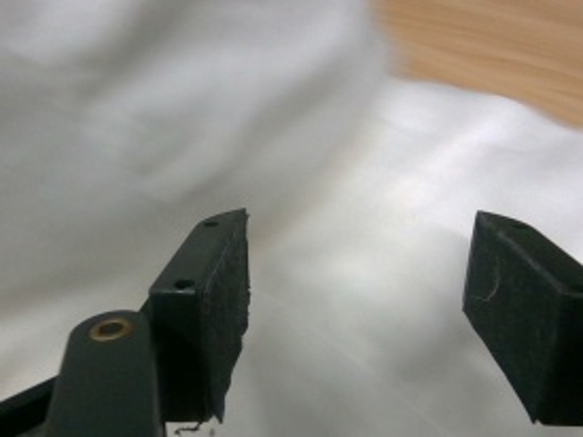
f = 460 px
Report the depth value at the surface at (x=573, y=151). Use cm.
21.4
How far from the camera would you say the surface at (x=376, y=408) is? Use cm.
14.0
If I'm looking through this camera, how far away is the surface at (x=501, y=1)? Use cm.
32.5
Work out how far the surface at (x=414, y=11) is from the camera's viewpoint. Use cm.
31.7
